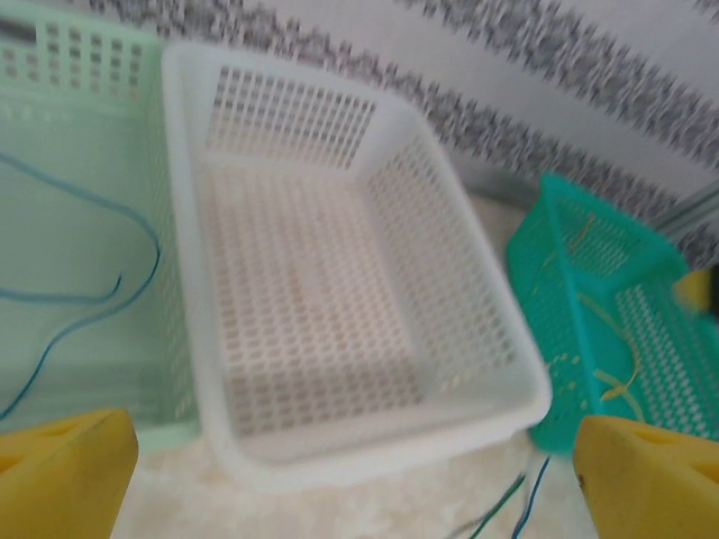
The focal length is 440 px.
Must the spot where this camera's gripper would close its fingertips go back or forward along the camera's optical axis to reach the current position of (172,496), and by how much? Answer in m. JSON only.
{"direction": "forward", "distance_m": 0.186}

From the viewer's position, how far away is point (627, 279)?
63.8 centimetres

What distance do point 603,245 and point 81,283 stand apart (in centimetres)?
62.4

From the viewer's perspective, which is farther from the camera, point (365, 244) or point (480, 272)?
point (365, 244)

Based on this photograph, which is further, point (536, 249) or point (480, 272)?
point (536, 249)

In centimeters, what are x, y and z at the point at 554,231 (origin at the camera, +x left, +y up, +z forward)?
(-21.9, 4.5, 47.6)

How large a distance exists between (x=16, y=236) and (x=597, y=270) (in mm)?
685

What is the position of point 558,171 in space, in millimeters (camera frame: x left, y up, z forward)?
(-316, 156, 670)

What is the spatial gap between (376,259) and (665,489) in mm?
401

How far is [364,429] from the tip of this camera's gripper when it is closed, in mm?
284

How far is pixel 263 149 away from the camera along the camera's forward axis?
0.448m

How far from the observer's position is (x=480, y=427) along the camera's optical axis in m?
0.288

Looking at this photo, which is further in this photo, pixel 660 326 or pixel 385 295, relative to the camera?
pixel 660 326

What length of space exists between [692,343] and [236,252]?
21.68 inches

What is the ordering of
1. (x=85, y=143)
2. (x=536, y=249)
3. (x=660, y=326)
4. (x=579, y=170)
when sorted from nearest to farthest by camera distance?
(x=85, y=143)
(x=536, y=249)
(x=660, y=326)
(x=579, y=170)

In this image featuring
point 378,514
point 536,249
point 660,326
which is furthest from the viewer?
point 660,326

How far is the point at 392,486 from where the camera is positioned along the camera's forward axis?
1.155 ft

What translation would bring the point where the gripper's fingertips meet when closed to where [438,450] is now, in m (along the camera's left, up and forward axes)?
(-0.052, -0.073, 0.173)

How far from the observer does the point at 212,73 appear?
37.4 centimetres

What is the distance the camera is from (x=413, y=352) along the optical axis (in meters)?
0.423

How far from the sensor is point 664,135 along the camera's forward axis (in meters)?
0.625

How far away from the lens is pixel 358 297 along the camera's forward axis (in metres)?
0.429

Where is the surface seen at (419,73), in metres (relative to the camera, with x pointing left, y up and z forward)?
(-0.079, 0.232, 0.512)

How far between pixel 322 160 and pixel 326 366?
9.10 inches

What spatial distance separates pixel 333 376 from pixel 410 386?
79 millimetres

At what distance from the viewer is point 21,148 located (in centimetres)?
34.9

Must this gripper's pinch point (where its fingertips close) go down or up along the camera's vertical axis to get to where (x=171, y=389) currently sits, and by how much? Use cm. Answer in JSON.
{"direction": "down", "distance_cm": 4.5}
